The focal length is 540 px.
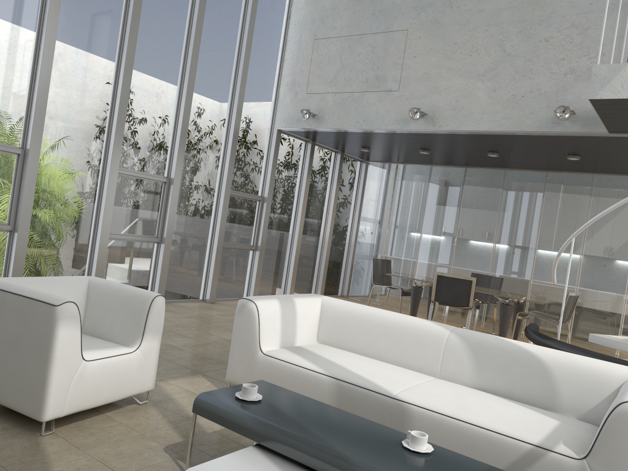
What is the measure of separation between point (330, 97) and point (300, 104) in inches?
21.2

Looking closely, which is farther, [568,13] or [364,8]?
[364,8]

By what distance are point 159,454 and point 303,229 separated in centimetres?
679

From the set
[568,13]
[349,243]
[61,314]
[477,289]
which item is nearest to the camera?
[61,314]

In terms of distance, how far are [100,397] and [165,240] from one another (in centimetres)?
400

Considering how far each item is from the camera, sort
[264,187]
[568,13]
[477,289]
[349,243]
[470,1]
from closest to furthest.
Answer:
1. [568,13]
2. [470,1]
3. [477,289]
4. [264,187]
5. [349,243]

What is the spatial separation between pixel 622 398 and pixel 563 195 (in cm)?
661

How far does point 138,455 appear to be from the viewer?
272 cm

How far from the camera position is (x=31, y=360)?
2.79m

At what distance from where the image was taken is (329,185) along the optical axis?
9869mm

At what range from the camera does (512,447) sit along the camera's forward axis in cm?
270

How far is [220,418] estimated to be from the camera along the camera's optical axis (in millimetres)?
2474

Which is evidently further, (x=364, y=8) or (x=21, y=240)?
(x=364, y=8)

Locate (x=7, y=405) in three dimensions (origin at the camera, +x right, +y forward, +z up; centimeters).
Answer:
(-161, 285, -89)

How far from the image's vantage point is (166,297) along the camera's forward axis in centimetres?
717

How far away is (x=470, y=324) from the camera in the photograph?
7623 millimetres

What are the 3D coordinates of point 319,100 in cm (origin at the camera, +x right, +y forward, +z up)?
(8, 793, 197)

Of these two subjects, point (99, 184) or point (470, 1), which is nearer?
point (99, 184)

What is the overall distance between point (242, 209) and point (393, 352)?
4.72 m

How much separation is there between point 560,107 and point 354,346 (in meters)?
3.62

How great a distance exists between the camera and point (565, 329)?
8.36m

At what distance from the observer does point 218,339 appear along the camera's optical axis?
18.1ft

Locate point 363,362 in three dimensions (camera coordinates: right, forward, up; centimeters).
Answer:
(34, 373, -87)
